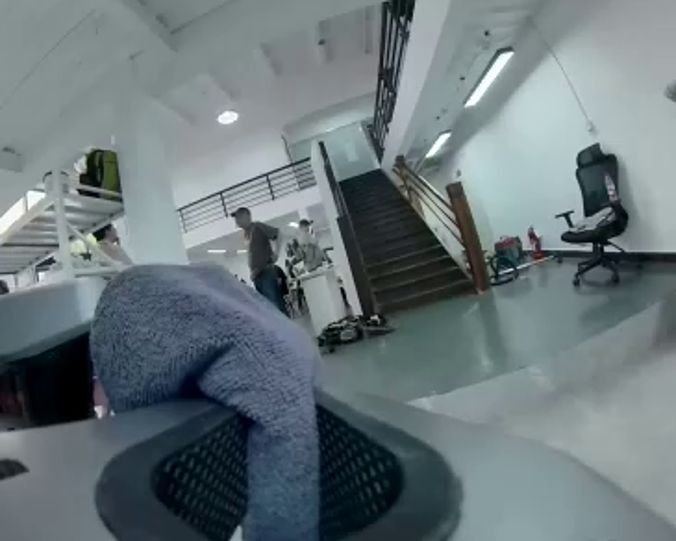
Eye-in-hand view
### depth check: point x=450, y=115 beyond point x=439, y=39? Yes or no?
yes

### What is the distance between the camera and point x=523, y=186? Use cm. Roughly is fine. Just the number.
371

### Of the two, point x=467, y=128 and point x=89, y=56, which one is farther back?
point x=467, y=128

### which one closer to camera, point x=293, y=204 or point x=425, y=110?
point x=425, y=110

### In three-dimensional space, how far apart are point x=439, y=39 and point x=89, y=56? Use cm. Roughly is fine. Just the number.
275

### Measure how far point x=523, y=186 and point x=425, y=110 are from each other. Use cm. Roughly is fine. Just the number.
180

